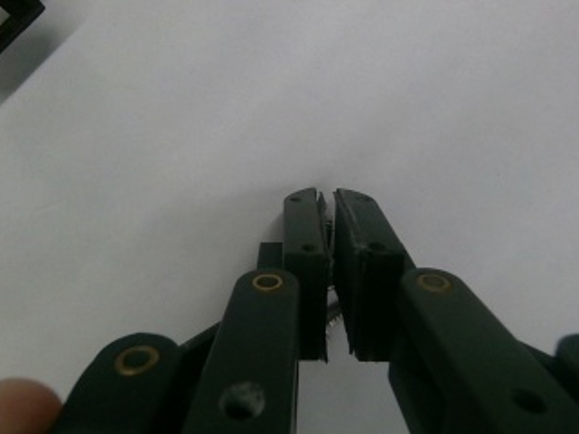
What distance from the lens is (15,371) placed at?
0.101m

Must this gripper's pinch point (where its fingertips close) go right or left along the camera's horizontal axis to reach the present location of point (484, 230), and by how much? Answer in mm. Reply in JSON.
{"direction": "right", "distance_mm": 50}

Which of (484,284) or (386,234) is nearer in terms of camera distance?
(386,234)

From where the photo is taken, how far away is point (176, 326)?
0.349 feet

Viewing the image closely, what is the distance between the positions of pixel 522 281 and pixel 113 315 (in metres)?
0.121

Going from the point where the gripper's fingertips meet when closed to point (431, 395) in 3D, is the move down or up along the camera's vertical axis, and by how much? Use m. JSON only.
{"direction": "down", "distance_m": 0.027}

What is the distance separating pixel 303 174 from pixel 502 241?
0.065 meters

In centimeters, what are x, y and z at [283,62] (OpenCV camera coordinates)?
(-0.2, -4.2, 10.7)

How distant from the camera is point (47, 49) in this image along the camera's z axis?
0.097 meters

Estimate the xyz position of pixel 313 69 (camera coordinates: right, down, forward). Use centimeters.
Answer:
(0.7, -4.1, 10.8)

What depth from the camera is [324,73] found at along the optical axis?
10.9 centimetres

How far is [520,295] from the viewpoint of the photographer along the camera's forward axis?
0.123 metres

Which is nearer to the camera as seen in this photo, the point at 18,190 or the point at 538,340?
the point at 18,190

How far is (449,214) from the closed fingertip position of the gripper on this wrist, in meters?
0.039

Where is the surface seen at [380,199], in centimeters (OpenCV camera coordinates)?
(2.6, -0.5, 11.4)

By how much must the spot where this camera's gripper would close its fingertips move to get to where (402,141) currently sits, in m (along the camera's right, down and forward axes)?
(0.024, -0.024, 0.002)

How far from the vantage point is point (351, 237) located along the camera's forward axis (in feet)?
0.266

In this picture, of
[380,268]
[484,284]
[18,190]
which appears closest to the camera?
[380,268]

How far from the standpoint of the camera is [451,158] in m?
0.116

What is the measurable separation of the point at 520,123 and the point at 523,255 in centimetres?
4.1

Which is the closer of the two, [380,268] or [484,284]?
[380,268]

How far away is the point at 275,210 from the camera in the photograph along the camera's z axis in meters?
0.109

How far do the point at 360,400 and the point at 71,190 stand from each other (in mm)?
100

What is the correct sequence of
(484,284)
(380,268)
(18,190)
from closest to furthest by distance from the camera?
(380,268)
(18,190)
(484,284)

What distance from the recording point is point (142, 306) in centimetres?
10.5

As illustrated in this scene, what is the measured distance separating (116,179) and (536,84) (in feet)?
0.412

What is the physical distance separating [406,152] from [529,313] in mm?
65
